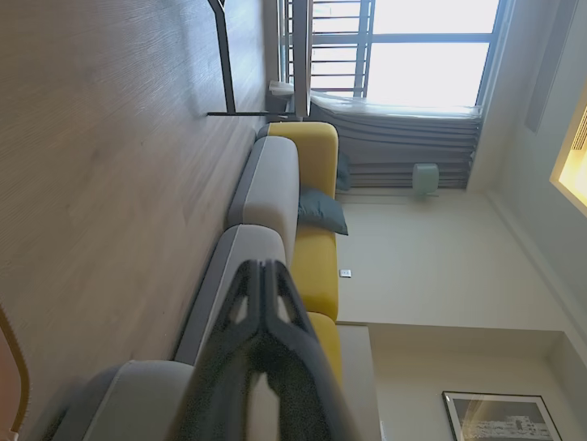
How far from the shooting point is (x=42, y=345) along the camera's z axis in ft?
2.304

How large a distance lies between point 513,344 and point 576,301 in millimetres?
534

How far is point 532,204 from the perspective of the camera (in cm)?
336.1

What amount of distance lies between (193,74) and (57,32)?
0.843 metres

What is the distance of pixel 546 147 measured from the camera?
3.210m

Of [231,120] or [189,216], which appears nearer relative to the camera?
[189,216]

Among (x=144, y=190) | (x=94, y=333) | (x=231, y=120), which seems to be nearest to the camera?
(x=94, y=333)

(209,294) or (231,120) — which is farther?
(231,120)

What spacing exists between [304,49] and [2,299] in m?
1.108

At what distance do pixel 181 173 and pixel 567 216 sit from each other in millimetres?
2801

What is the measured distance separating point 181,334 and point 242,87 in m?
1.625

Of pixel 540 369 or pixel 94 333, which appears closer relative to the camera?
pixel 94 333

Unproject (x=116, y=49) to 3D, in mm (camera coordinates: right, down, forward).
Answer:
(-441, -424, 961)

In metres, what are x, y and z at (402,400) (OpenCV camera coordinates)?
(0.662, 1.097, 2.447)

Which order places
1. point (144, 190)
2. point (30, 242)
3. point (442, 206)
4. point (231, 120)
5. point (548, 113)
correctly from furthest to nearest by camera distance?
point (442, 206)
point (548, 113)
point (231, 120)
point (144, 190)
point (30, 242)

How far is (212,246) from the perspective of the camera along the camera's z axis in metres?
1.853

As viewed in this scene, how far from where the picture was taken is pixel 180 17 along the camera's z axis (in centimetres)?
139.2

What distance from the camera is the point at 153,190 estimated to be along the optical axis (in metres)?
1.191

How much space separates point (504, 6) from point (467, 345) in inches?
106.91

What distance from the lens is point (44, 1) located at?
70.0 centimetres

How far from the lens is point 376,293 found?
284.0 centimetres

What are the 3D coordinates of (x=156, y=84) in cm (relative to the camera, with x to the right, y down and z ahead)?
(-42.4, -41.9, 120.4)

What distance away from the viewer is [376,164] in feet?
13.072
